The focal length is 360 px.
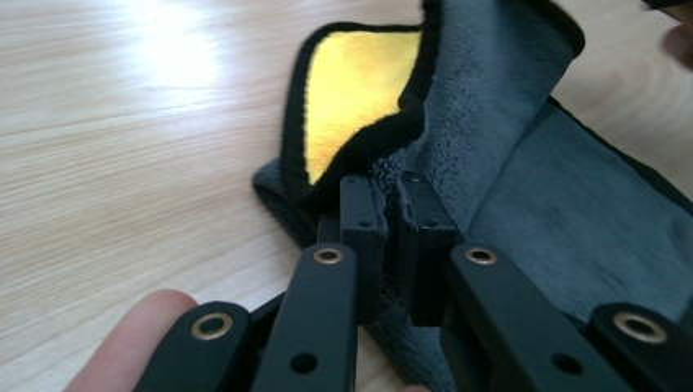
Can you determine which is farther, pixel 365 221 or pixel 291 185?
pixel 291 185

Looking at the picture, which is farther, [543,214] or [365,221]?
[543,214]

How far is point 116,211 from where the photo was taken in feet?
0.439

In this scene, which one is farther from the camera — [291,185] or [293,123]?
[293,123]

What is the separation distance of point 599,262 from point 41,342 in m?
0.218

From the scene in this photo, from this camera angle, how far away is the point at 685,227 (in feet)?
0.608

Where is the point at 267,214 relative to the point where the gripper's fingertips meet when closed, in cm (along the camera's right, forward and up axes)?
(-4.2, 3.2, -0.1)

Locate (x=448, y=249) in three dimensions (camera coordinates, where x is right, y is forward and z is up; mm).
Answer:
(23, 80, -12)

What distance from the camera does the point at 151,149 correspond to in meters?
0.154

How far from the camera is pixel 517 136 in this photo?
0.623 ft

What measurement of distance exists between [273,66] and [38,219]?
0.134 meters

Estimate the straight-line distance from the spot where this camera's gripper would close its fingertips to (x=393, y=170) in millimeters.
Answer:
17

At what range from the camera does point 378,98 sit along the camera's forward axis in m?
0.194

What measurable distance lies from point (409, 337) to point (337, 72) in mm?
152

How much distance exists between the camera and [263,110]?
18.2cm

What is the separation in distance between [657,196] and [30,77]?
12.91 inches

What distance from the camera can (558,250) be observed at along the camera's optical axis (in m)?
0.163

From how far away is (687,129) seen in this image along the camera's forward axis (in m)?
0.262

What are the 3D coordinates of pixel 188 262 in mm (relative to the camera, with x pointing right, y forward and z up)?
(-57, 129, -24)

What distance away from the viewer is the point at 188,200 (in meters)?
0.143

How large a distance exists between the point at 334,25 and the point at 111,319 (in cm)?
20.8

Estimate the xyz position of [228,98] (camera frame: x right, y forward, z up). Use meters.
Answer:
(-0.060, 0.181, 0.050)

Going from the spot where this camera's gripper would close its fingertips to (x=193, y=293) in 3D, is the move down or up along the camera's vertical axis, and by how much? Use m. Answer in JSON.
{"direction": "down", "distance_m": 0.027}

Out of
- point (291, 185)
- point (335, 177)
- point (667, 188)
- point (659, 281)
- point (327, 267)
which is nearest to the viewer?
point (327, 267)

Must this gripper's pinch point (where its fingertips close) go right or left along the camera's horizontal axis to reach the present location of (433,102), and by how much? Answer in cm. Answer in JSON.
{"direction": "right", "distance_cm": 3.1}

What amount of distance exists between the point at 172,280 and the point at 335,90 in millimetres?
124

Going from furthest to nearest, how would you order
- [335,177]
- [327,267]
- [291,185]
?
[291,185] → [335,177] → [327,267]
